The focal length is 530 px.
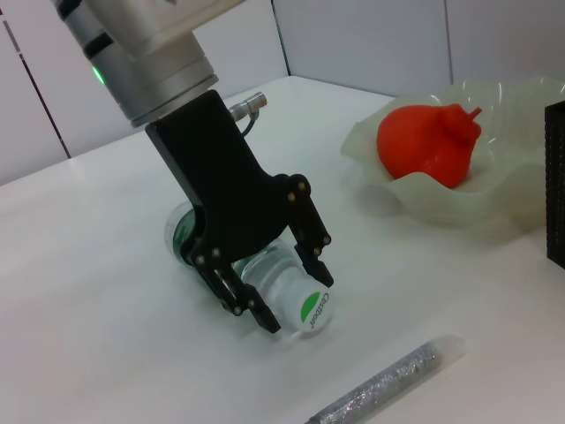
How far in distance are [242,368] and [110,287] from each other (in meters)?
0.182

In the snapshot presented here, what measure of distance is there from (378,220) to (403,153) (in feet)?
0.201

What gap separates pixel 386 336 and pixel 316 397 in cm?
6.1

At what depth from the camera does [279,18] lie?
912mm

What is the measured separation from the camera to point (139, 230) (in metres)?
0.558

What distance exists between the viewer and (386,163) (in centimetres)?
47.4

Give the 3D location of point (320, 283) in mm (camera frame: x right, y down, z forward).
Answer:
(20, 45, 339)

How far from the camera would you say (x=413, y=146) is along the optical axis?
0.455 meters

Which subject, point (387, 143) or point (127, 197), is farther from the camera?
point (127, 197)

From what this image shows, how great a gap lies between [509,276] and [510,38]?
0.276 m

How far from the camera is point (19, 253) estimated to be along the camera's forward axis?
0.575 metres

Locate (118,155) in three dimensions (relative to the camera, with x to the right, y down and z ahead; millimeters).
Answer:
(-249, -84, 788)

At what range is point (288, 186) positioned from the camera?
32.4 cm

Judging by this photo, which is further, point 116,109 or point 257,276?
point 116,109

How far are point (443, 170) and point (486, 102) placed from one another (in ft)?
0.389

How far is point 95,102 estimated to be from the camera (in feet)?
2.743

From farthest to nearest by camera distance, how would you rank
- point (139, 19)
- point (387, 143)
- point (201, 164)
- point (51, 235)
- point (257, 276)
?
point (51, 235) → point (387, 143) → point (257, 276) → point (201, 164) → point (139, 19)

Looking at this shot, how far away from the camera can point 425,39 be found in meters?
0.629

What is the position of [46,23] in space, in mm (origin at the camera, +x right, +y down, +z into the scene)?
(-344, -270, 767)

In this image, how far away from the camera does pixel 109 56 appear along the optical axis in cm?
27.2

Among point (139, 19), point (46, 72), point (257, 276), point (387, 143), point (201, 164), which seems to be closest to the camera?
point (139, 19)

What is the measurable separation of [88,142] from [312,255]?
2.010ft

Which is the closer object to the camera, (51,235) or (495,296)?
(495,296)
